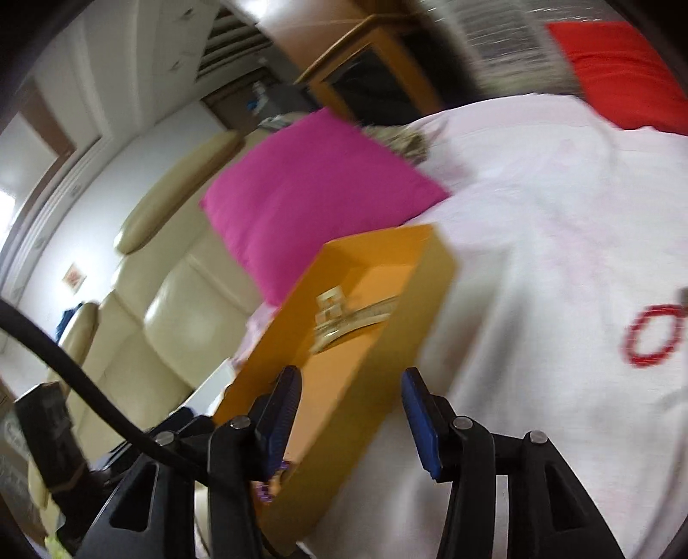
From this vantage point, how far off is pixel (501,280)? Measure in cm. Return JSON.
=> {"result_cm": 22.0}
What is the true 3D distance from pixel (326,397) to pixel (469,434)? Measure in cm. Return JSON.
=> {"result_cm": 21.7}
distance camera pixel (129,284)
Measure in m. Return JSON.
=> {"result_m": 0.548}
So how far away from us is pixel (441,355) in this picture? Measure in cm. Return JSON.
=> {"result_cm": 21.7}
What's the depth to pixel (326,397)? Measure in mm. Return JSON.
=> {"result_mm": 270}
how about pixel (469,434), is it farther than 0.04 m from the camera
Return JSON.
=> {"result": true}
